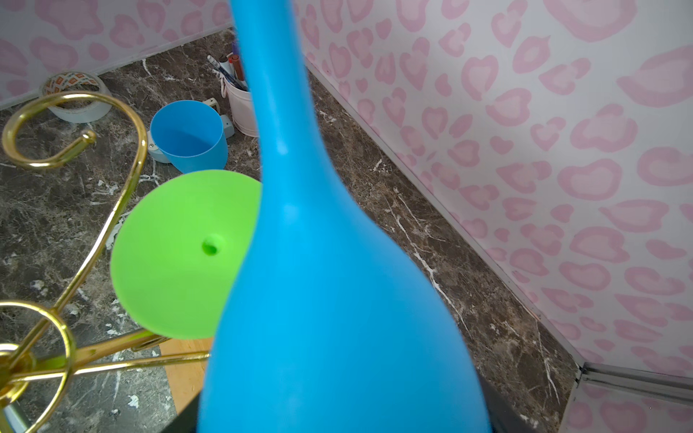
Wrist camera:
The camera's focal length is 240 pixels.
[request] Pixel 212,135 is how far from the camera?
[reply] 36.4 centimetres
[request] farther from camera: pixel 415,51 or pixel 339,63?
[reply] pixel 339,63
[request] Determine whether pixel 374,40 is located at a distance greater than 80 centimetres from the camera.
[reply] no
